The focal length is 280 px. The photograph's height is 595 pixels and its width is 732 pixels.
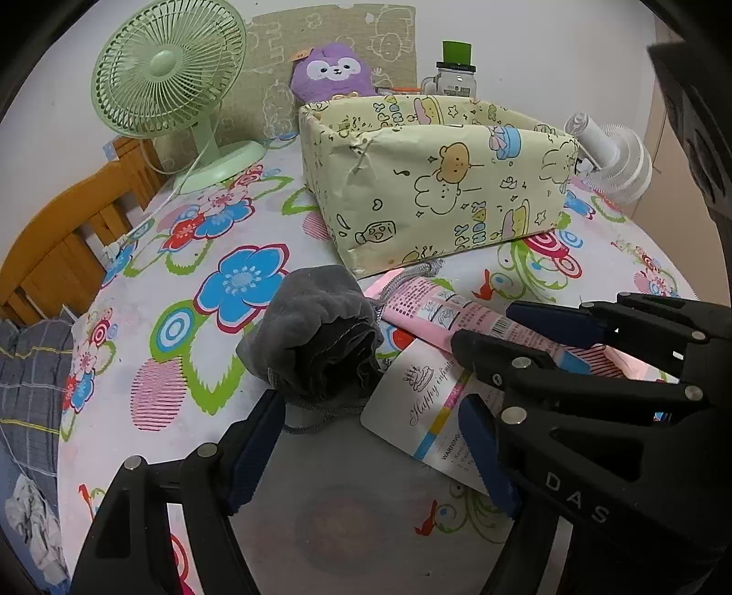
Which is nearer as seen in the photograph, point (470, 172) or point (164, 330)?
point (470, 172)

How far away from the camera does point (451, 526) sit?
0.098 metres

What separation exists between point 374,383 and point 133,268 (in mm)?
301

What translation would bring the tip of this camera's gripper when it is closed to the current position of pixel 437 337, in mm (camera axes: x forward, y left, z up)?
(11, -36, 26)

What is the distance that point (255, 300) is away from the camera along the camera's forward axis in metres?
0.186

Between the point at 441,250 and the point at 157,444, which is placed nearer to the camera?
the point at 157,444

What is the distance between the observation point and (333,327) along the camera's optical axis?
116mm

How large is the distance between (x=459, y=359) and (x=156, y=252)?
32.0 cm

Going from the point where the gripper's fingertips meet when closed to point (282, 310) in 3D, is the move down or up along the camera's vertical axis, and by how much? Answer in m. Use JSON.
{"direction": "up", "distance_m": 0.039}

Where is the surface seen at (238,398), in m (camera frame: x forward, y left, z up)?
(0.143, 0.073, -0.044)

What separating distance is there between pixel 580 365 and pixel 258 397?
170 millimetres

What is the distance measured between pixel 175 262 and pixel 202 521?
0.862 feet

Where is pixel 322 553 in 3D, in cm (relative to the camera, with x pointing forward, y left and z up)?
(9.3, 2.1, -10.5)

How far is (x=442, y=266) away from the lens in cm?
19.4

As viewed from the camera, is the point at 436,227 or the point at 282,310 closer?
the point at 282,310

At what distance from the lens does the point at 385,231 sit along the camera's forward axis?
0.510 ft

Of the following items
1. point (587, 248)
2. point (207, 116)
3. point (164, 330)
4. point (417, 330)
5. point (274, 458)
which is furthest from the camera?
point (207, 116)

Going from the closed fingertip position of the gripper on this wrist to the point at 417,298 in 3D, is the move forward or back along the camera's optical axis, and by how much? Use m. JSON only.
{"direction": "forward", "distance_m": 0.026}

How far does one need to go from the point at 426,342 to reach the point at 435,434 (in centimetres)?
5.0

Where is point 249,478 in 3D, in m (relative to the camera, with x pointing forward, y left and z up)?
(0.067, 0.035, -0.046)

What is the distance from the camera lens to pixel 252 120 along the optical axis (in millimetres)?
419

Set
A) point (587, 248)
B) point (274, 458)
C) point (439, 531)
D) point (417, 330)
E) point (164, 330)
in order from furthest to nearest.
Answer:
point (587, 248) > point (164, 330) > point (417, 330) > point (274, 458) > point (439, 531)

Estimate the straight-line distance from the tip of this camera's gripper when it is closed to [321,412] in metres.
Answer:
0.026

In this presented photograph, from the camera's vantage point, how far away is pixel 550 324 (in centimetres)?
11.9

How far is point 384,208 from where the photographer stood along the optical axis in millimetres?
140

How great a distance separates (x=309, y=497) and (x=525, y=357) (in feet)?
0.360

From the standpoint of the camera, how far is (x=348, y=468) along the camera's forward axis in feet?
0.390
